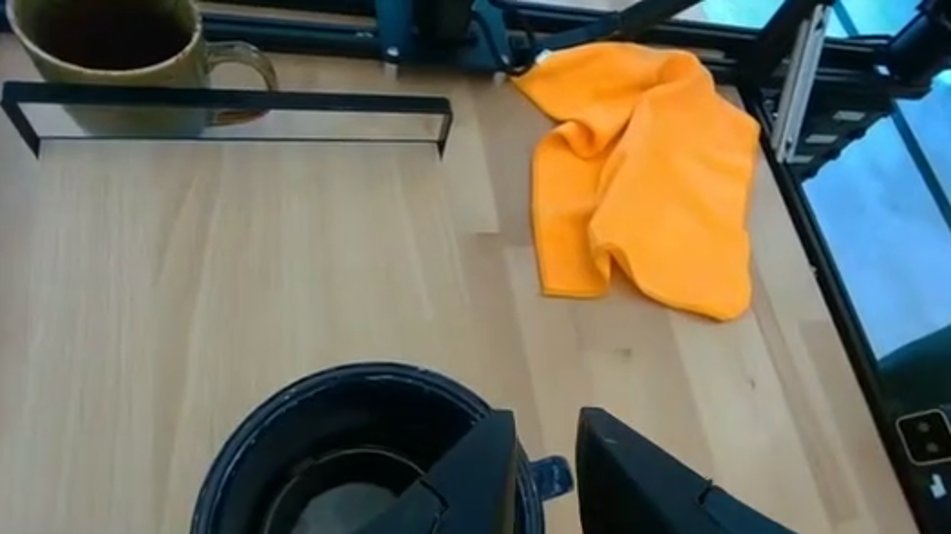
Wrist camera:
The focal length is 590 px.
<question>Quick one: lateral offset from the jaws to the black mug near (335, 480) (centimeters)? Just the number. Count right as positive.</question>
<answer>-8.4</answer>
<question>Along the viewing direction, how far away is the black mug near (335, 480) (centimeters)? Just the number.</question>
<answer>27.2</answer>
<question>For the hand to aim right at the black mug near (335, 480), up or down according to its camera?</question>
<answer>down</answer>
